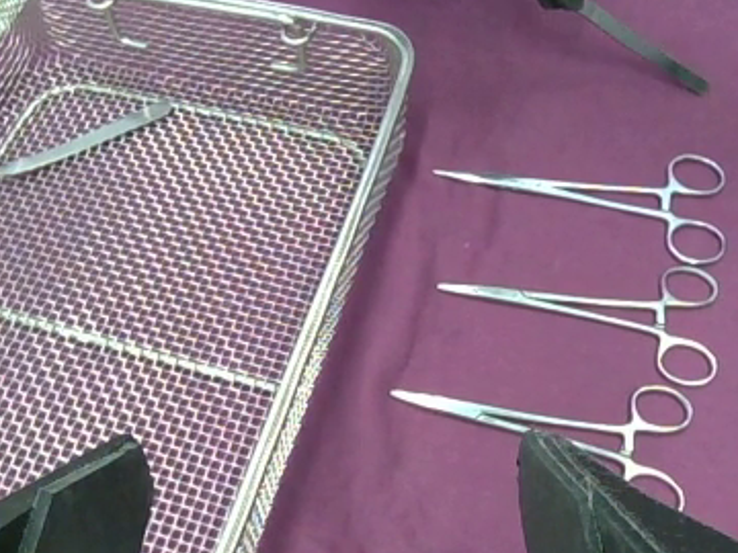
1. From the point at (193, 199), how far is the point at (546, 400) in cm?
21.7
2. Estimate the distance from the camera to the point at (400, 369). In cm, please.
38.8
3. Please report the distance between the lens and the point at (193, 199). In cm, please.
44.6
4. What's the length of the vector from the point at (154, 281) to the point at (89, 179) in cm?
8.3
